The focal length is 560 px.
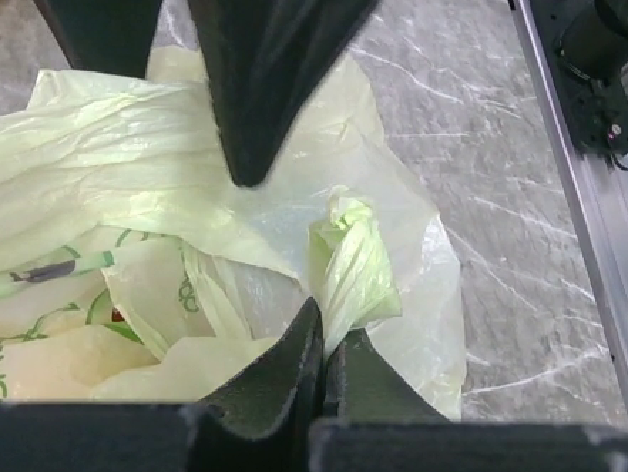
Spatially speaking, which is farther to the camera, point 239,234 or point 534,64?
point 534,64

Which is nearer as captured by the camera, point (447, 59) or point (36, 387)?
point (36, 387)

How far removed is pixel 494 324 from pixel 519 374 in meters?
0.039

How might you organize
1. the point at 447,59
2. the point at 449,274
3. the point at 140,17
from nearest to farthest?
the point at 140,17
the point at 449,274
the point at 447,59

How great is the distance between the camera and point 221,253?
22.6cm

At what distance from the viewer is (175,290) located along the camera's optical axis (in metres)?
0.237

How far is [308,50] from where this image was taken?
0.583 ft

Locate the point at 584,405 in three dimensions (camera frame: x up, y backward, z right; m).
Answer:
(-0.121, -0.381, 0.194)

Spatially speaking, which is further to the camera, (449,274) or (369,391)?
(449,274)

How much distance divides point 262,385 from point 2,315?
0.221 metres

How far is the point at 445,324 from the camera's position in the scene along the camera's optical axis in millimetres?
275

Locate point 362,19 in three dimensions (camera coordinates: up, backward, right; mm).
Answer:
(69, -177, 16)

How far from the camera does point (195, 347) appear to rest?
0.221 metres

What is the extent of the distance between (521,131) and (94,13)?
37.4 cm

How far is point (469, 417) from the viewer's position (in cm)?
36.3

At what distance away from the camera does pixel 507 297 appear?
0.407 m

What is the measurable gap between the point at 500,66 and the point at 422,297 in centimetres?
32.1

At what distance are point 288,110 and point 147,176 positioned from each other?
0.203 ft

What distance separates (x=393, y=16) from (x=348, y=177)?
302 millimetres

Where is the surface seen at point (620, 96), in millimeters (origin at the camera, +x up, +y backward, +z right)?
(131, -501, 287)

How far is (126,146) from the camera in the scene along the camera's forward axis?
0.202m

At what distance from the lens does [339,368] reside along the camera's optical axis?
0.319 ft

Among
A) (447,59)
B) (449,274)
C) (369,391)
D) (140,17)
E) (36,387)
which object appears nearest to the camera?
(369,391)
